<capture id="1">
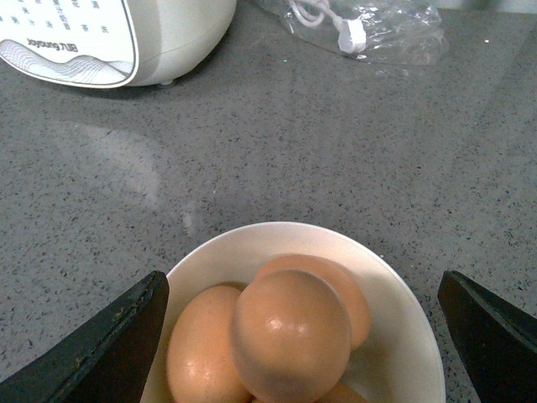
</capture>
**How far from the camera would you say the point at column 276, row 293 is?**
In this image, the depth of the point at column 276, row 293 is roughly 97 mm.

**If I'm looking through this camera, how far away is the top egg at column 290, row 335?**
The top egg at column 290, row 335 appears at a camera distance of 93 mm.

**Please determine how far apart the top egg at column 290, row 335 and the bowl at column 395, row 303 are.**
The direct distance between the top egg at column 290, row 335 and the bowl at column 395, row 303 works out to 67 mm.

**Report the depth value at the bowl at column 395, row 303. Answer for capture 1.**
From where the picture was taken, the bowl at column 395, row 303 is about 140 mm away.

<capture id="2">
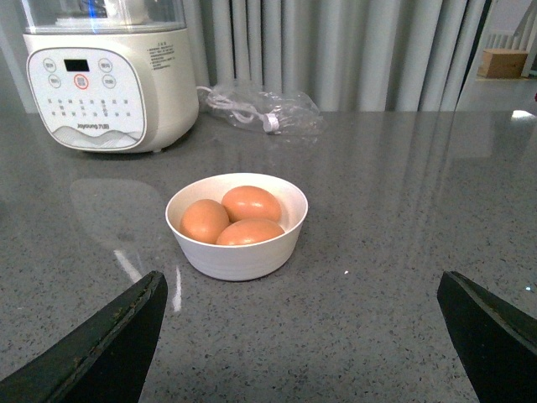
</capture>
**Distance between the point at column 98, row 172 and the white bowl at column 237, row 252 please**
The distance of the point at column 98, row 172 from the white bowl at column 237, row 252 is about 311 mm.

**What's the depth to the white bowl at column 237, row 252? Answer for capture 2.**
The distance from the camera to the white bowl at column 237, row 252 is 235 mm.

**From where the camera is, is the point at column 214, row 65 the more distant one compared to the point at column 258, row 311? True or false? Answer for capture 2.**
True

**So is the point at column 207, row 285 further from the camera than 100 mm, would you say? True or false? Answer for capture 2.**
True

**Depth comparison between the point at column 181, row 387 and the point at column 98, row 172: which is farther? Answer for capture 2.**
Given the point at column 181, row 387 and the point at column 98, row 172, the farther one from the lens is the point at column 98, row 172.

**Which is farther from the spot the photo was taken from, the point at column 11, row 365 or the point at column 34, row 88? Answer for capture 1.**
Between the point at column 11, row 365 and the point at column 34, row 88, the greater distance from the camera belongs to the point at column 34, row 88.

